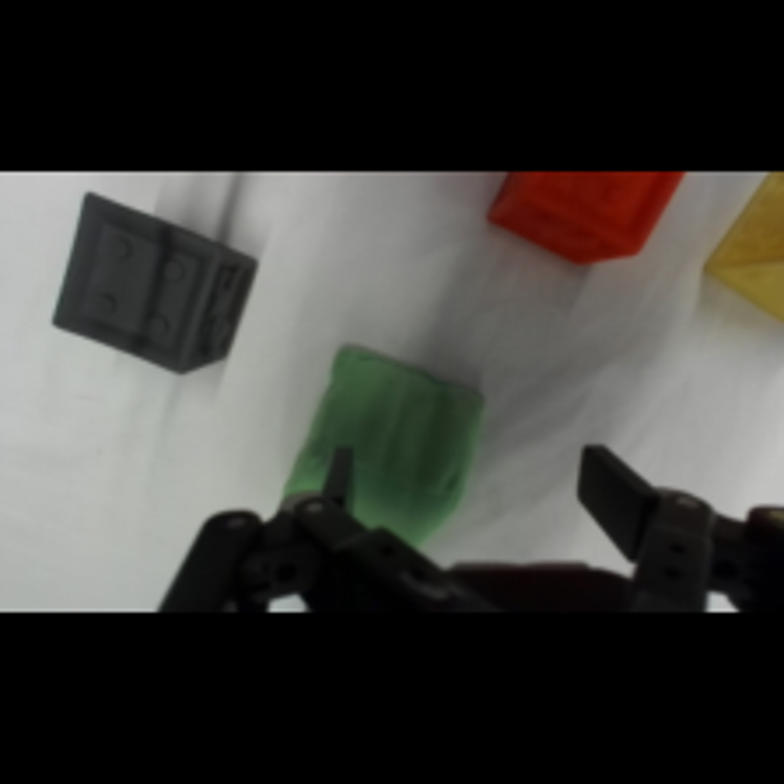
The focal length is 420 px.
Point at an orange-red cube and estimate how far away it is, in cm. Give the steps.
Location: (579, 208)
Endpoints: (488, 218), (656, 218)
Span in the image = 656 - 488 = 168 px
True span ≈ 7.2 cm
Distance = focal length · true span / span in the image = 420 · 7.2 / 168 = 18.0 cm
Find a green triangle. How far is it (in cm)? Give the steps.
Location: (393, 439)
Endpoints: (316, 417), (463, 474)
Span in the image = √((463 - 316)² + (474 - 417)²) = 158 px
True span ≈ 7.5 cm
Distance = focal length · true span / span in the image = 420 · 7.5 / 158 = 19.9 cm
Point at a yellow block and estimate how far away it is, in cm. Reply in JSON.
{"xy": [757, 264], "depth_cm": 19.0}
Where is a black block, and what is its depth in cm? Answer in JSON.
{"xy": [148, 285], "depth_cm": 17.2}
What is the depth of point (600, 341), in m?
0.227
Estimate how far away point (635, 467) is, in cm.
24.2
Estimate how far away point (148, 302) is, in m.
0.173
